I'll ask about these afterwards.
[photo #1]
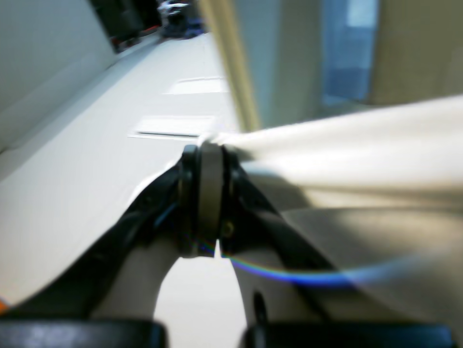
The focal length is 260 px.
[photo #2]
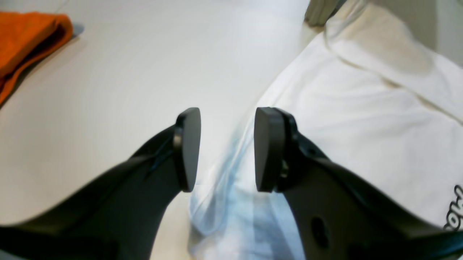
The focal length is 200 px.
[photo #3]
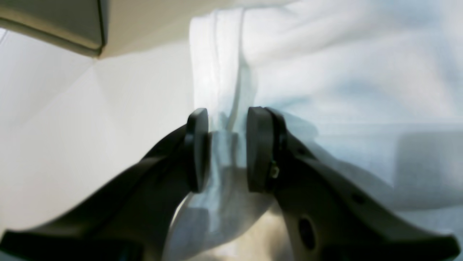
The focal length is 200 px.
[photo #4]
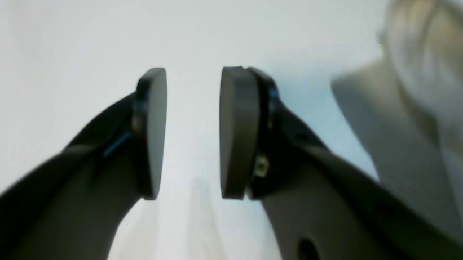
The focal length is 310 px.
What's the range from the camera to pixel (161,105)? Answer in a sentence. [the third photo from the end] The distance from the camera to pixel (161,105) is 226 mm.
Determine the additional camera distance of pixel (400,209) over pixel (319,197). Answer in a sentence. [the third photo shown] The additional distance from the camera to pixel (400,209), beyond pixel (319,197), is 29 mm.
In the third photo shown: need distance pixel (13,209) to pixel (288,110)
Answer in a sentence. Measured point to point, pixel (13,209) and pixel (288,110) are 402 mm apart.
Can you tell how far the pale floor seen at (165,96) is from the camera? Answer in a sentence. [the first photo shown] Seen from the camera, the pale floor seen at (165,96) lies at a depth of 889 mm.
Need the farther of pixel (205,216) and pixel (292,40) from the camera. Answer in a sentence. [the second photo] Of pixel (205,216) and pixel (292,40), the one farther from the camera is pixel (292,40).
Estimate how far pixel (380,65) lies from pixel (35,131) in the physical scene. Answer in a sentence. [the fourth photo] The 3D distance between pixel (35,131) and pixel (380,65) comes to 260 mm.
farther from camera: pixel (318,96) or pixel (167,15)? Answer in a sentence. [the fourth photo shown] Given pixel (318,96) and pixel (167,15), the farther one from the lens is pixel (167,15).
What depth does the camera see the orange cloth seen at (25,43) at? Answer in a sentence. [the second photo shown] From the lens, the orange cloth seen at (25,43) is about 236 mm away.
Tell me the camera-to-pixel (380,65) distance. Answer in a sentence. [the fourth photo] Seen from the camera, pixel (380,65) lies at a depth of 211 mm.
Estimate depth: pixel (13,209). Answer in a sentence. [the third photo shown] The camera sees pixel (13,209) at a depth of 273 mm.
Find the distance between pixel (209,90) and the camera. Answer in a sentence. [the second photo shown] Pixel (209,90) lies at roughly 235 mm from the camera.
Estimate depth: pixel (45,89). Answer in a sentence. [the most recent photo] The distance from the camera to pixel (45,89) is 241 mm.
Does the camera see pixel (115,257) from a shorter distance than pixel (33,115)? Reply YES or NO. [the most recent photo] YES
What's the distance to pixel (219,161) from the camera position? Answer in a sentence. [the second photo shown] The distance from the camera to pixel (219,161) is 202 mm.
